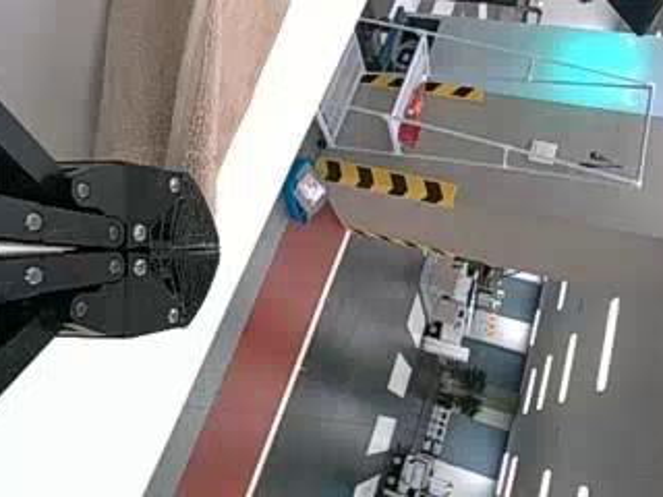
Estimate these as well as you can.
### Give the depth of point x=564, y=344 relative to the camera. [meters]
The depth is 8.730 m.

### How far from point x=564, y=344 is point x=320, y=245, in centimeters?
774.2 cm or so.

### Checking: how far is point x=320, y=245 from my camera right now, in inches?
The depth is 117.4 in.

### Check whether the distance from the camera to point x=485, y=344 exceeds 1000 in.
Nope

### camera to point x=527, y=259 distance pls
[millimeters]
Roughly 2563 mm.

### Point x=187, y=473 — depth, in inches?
The camera is 85.8 in from point x=187, y=473.

